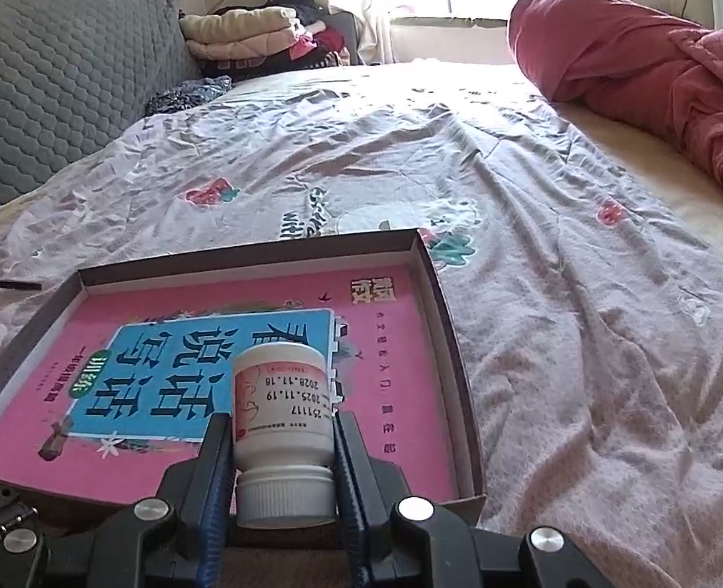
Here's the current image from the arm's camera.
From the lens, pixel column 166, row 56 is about 137 cm away.
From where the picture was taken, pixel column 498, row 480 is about 18 cm away.
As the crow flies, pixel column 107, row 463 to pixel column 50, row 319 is 17 cm.
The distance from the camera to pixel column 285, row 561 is 15 cm.
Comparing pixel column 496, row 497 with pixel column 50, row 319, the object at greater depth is pixel column 50, row 319.
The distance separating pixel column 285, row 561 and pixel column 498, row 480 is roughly 10 cm.
